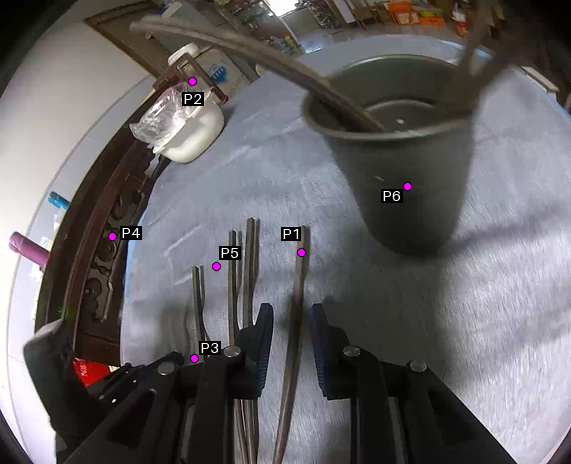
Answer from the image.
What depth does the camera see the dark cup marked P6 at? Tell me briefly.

Around 2.9 inches.

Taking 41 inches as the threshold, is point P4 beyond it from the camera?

Nope

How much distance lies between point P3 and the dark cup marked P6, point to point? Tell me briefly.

About 8.9 inches, straight-line.

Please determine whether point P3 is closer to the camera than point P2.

Yep

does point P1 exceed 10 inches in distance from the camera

Nope

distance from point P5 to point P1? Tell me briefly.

Roughly 4.0 inches in a straight line.

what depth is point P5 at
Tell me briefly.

About 8.9 inches from the camera.

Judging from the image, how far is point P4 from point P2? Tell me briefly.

It comes to 52.0 inches.

